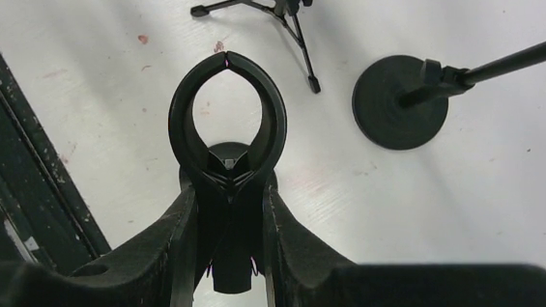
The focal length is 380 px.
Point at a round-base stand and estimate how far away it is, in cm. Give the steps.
Position in the image: (396, 127)
Edge pixels: (371, 66), (424, 143)
Apparent size = sqrt((424 - 371)**2 + (143 - 66)**2) = 93 px
Real size ~ 11.3 cm
Depth = focal length * real size / apparent size = 380 * 11.3 / 93 = 46.2 cm
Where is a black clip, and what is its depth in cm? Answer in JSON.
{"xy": [229, 174], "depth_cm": 14.6}
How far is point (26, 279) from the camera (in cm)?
3.5
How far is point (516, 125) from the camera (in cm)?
47.1
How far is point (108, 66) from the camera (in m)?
0.46
